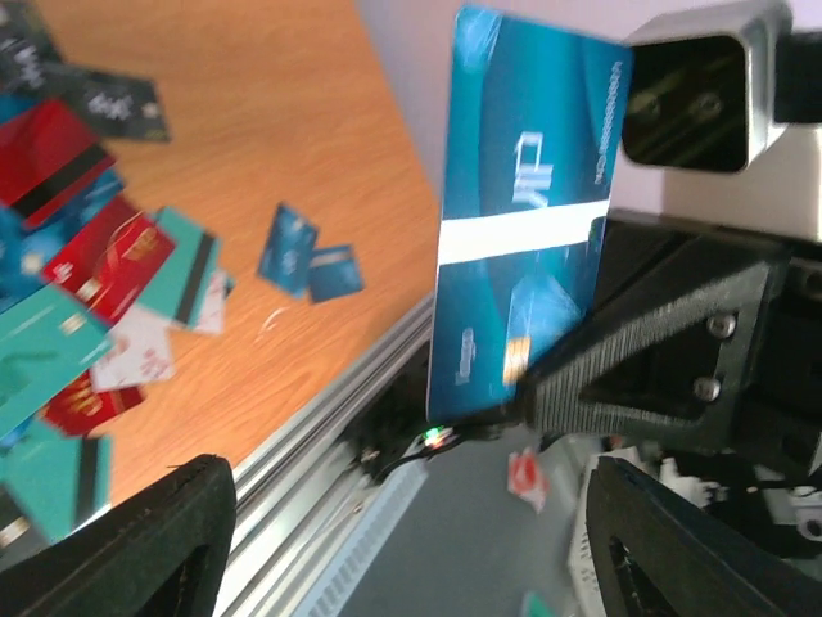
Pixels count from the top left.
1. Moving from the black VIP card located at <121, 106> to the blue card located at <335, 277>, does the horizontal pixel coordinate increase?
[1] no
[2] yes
[2] yes
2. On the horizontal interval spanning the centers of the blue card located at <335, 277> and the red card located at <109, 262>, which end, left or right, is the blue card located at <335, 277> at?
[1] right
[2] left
[1] right
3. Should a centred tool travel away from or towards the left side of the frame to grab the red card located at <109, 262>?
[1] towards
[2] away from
[1] towards
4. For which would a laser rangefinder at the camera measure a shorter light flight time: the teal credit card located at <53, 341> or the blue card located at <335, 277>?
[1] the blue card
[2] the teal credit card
[2] the teal credit card
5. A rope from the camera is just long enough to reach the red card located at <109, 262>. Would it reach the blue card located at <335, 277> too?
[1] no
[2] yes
[1] no
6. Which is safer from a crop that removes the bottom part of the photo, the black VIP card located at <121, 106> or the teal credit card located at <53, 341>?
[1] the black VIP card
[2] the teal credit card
[1] the black VIP card
